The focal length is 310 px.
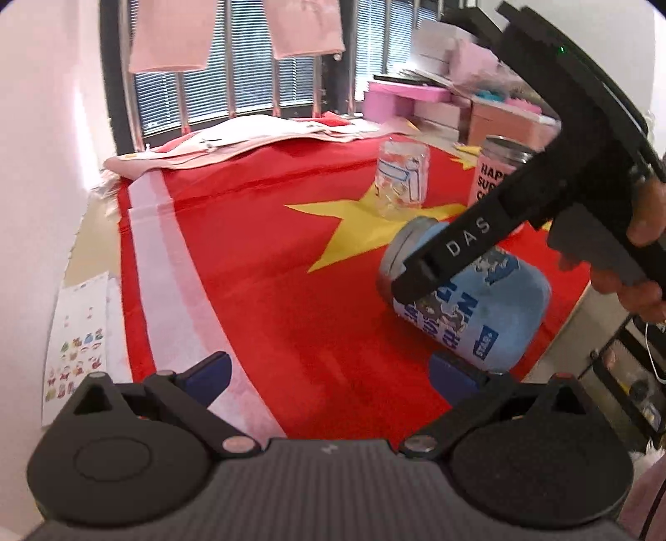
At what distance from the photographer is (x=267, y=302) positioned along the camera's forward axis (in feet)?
0.872

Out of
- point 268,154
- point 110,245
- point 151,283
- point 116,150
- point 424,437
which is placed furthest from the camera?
point 116,150

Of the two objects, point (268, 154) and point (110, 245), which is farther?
point (268, 154)

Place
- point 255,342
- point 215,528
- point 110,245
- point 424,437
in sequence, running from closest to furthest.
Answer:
point 215,528
point 424,437
point 255,342
point 110,245

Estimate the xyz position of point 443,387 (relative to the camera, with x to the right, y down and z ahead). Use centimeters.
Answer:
(4.7, 4.7, 12.1)

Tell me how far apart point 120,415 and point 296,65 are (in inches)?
40.99

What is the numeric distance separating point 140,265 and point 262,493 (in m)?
0.342

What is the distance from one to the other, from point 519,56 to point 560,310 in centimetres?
26.3

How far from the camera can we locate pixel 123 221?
0.375m

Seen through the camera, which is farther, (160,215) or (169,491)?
(160,215)

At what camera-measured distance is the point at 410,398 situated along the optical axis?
0.196 metres

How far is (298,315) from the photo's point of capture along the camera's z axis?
0.835 ft

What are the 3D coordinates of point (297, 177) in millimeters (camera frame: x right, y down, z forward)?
(-58, -164, 487)

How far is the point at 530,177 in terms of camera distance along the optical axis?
0.327 ft

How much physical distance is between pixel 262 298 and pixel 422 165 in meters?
0.230

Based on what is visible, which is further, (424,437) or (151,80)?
(151,80)

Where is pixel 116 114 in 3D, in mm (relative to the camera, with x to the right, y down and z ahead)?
(-585, -439, 595)

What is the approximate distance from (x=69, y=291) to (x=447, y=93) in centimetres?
96.8

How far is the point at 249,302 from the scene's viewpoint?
0.265 metres

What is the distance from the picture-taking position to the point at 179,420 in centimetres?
6.7

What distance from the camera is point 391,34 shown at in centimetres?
81.9

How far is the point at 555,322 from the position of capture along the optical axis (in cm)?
24.2

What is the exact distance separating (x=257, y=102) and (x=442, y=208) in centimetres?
70.5
